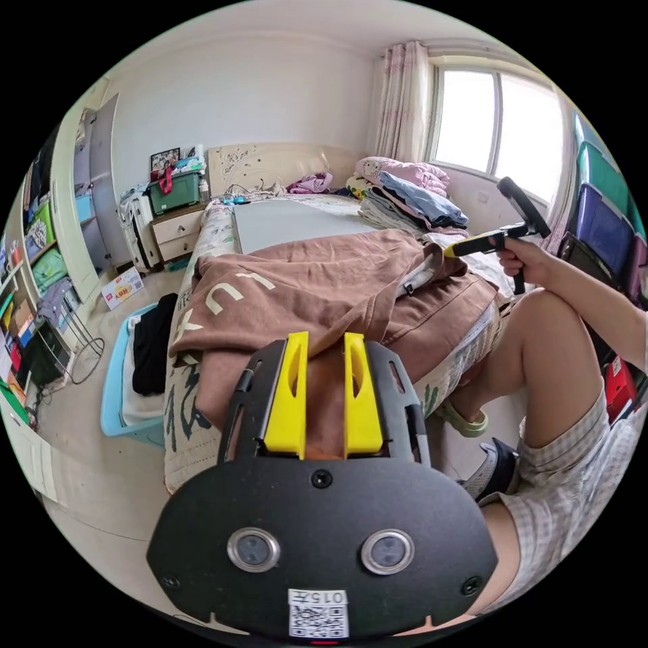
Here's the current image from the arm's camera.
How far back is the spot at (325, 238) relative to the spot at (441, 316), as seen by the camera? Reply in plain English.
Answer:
About 0.214 meters further away.
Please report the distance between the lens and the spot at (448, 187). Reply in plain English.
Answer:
The spot at (448, 187) sits about 1.469 meters away.
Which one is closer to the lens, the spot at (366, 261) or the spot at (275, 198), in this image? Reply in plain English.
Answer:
Pretty sure it's the spot at (366, 261).
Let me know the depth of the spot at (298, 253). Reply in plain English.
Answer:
Depth: 0.461 meters.
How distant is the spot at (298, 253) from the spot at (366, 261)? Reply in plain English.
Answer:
0.172 meters or so.
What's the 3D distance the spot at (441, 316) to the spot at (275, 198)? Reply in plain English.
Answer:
Approximately 1.850 meters.
